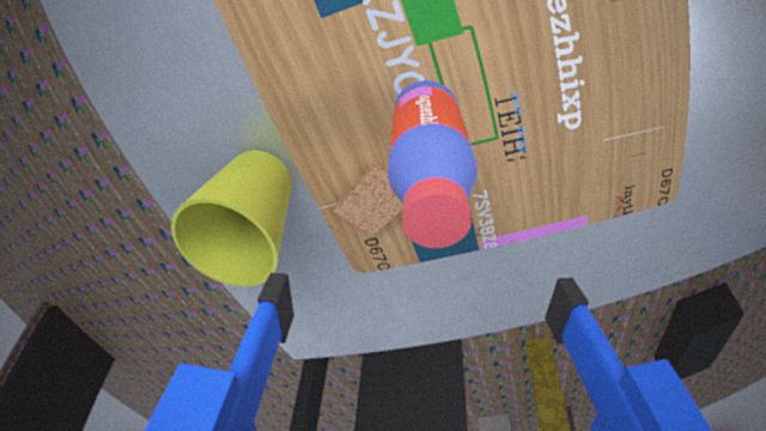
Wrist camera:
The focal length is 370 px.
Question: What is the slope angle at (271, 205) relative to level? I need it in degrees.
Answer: 82

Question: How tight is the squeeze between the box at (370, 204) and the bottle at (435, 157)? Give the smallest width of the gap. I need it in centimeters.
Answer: 3.3

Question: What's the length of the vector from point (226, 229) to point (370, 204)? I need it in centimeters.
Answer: 12.3

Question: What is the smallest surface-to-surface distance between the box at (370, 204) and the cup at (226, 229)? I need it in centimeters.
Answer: 3.9

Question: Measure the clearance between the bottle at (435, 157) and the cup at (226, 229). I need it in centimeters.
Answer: 8.8

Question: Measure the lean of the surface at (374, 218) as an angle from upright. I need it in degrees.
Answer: 90

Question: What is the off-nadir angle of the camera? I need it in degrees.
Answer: 38

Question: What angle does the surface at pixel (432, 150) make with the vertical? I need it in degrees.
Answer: 22

